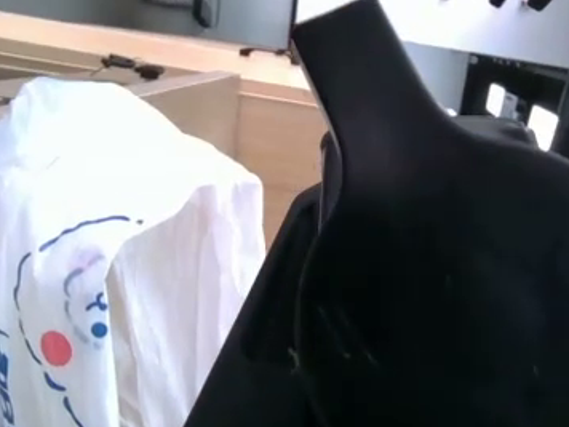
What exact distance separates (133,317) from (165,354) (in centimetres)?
4.7

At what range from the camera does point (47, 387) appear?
222 millimetres

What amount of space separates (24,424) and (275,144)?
1.794 feet

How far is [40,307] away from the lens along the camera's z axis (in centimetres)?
21.6

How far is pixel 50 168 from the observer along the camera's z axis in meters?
0.23

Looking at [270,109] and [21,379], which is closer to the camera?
[21,379]

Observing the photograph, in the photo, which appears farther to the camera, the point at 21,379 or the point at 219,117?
the point at 219,117

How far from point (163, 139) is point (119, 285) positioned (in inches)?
5.14

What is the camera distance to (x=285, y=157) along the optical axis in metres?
0.74

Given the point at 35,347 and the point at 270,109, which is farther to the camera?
the point at 270,109

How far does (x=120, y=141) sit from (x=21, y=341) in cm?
9.9

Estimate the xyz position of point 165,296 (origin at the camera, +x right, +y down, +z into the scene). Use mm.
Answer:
(-85, 61, 400)

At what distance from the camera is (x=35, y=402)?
226 millimetres

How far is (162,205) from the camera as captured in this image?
0.24 meters

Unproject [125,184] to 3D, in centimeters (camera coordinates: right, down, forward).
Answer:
(-6.7, -1.2, 23.9)

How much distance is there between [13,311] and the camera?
22.2 cm

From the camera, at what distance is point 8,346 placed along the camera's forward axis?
226 mm

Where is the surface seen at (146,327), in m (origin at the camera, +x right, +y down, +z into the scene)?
(-0.099, 0.083, 0.399)

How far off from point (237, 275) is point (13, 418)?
19.8 cm

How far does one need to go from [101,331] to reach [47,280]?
0.094ft

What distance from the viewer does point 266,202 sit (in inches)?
29.89
